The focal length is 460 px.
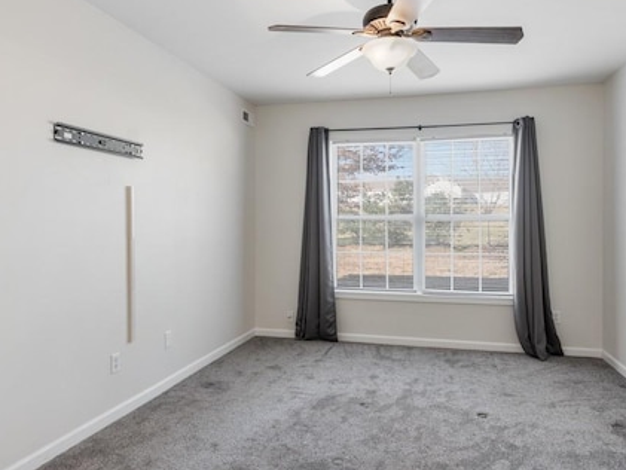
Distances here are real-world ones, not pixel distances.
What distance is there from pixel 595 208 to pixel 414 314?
1.92 metres

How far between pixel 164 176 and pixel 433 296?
107 inches

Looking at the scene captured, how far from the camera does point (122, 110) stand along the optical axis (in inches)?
116

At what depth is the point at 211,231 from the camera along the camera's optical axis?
13.3 feet

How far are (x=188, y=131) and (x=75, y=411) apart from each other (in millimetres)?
2112

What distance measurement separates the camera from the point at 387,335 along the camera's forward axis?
15.1ft

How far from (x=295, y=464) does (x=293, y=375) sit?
134 centimetres

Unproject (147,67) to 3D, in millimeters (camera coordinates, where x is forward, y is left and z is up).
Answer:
(3160, 1123, 1144)

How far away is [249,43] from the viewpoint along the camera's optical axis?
319cm

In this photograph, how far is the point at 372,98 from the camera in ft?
15.0

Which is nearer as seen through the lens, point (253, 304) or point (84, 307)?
point (84, 307)

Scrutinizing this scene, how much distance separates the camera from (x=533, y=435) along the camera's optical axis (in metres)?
2.61

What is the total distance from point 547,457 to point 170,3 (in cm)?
323

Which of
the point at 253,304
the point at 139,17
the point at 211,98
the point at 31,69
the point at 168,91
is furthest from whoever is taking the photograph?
the point at 253,304

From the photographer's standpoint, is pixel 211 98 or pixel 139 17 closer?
pixel 139 17

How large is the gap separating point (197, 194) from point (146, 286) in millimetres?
945

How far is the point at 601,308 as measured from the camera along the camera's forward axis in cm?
405

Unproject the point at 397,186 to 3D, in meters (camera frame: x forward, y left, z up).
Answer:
(4.62, -0.87, 0.49)

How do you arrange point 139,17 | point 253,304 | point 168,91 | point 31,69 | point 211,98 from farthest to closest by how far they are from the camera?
point 253,304, point 211,98, point 168,91, point 139,17, point 31,69

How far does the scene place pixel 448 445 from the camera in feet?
8.23

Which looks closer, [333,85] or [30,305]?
[30,305]

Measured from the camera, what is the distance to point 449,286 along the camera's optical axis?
4.48m

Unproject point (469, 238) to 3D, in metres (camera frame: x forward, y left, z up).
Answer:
(4.42, -1.53, -0.04)
